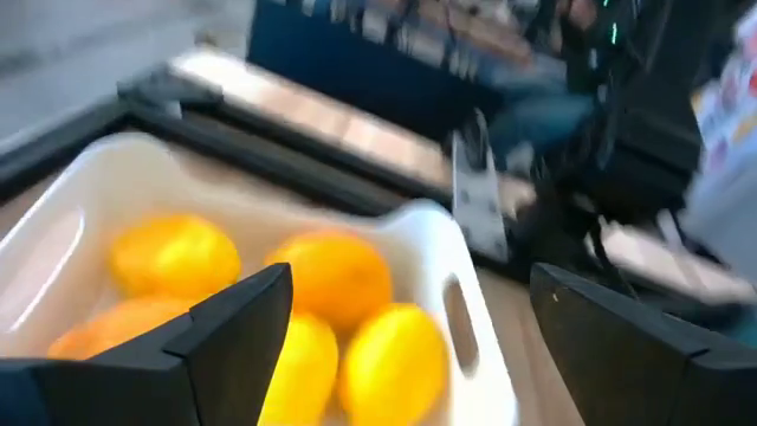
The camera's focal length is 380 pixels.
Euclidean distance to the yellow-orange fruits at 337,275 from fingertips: 10 cm
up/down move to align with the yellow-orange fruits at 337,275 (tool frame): down: 4 cm
